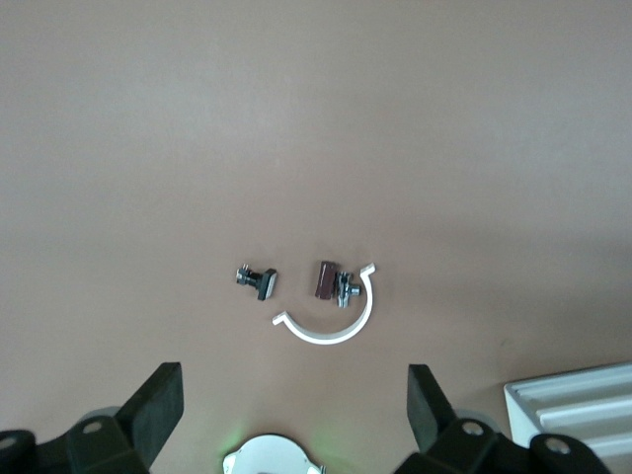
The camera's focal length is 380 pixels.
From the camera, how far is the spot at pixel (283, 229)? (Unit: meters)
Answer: It's 0.643 meters away.
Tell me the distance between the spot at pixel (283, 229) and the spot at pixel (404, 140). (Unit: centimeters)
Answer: Close to 24.2 centimeters.
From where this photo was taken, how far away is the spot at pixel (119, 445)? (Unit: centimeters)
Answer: Maybe 9.6 centimeters.
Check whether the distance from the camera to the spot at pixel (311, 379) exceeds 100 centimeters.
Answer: no
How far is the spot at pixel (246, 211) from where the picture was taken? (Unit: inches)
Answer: Its depth is about 25.2 inches.
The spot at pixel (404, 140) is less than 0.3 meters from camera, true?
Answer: no
